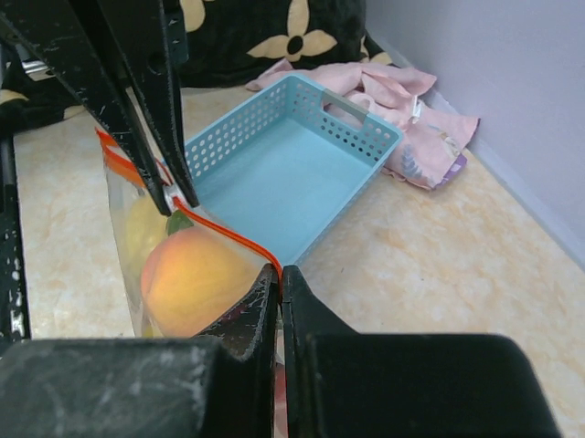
Camera-to-point [283, 24] range? Give it in centimetres. 58.8
How far is point [550, 157] from where the picture was taken? Give it in centimetres. 55.9
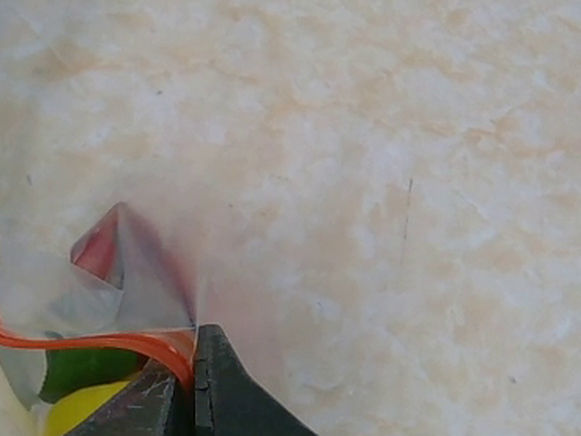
Camera-to-point [389, 32] range? Give it in centimetres. 50.0
How far is point [348, 247] from where the picture was taken? Give it in centimetres. 43.4
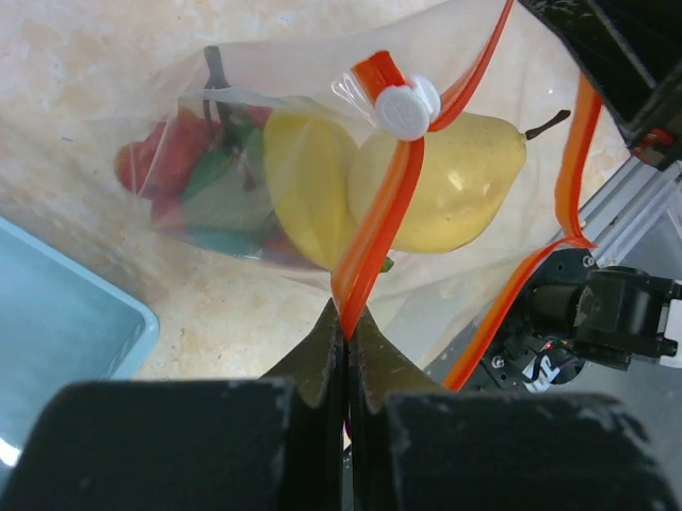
Camera-to-point [194, 361] range? Give it in centimetres. 35.2
How far is point [315, 170] from where the picture was taken? Give it in centimetres. 23.6
